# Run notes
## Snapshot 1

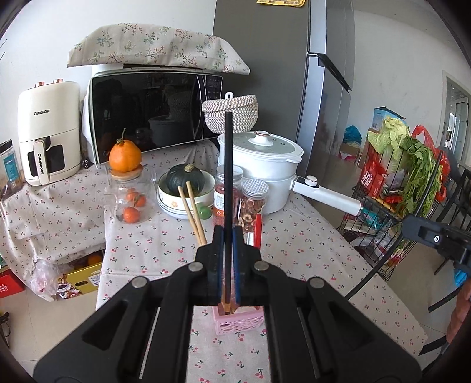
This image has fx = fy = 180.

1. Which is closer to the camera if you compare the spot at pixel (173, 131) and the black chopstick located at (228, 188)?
black chopstick located at (228, 188)
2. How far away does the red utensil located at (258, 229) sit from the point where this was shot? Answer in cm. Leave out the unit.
22.9
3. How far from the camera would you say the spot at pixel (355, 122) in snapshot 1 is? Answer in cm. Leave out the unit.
205.3
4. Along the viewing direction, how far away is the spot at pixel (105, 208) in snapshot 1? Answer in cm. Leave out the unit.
44.5
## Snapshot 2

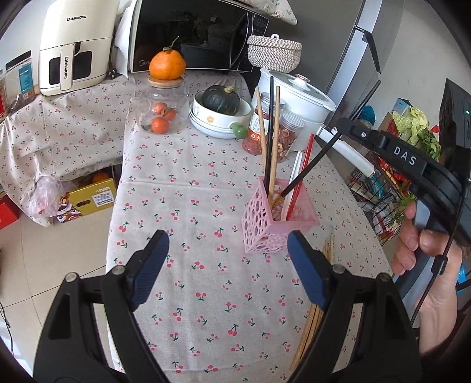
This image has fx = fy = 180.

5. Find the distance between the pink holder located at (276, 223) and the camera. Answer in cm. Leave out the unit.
19.9
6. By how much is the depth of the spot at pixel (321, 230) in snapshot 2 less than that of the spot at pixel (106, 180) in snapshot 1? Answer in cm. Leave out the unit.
13.5
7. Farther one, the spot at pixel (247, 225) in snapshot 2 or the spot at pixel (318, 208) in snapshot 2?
spot at pixel (318, 208) in snapshot 2
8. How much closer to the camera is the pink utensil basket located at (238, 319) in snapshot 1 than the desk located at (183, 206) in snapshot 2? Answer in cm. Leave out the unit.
10.9
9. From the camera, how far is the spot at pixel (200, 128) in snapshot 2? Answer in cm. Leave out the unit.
42.2
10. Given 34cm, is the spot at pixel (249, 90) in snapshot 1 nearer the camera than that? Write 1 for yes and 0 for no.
0
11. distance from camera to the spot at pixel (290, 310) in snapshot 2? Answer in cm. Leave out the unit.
21.4
